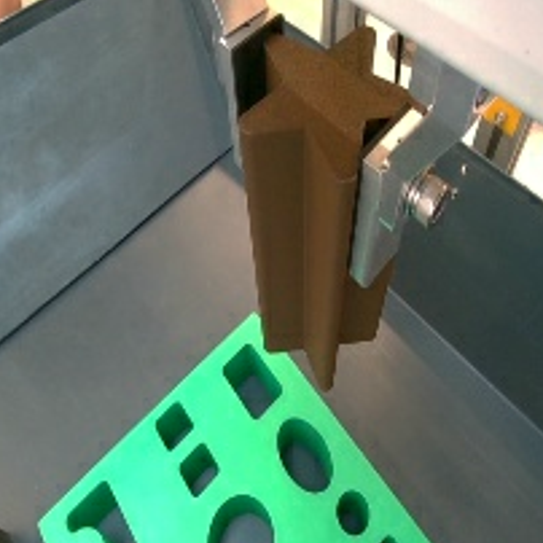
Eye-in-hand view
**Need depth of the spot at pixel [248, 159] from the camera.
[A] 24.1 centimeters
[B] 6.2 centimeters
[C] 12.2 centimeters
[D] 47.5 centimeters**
C

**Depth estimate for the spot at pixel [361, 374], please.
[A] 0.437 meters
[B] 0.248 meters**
A

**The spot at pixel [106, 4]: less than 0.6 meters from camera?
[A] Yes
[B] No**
A

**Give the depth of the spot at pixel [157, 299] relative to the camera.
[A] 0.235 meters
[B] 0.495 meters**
B

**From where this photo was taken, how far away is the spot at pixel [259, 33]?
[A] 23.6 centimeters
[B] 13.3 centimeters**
B

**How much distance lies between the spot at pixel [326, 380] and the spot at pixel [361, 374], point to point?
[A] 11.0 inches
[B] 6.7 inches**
A

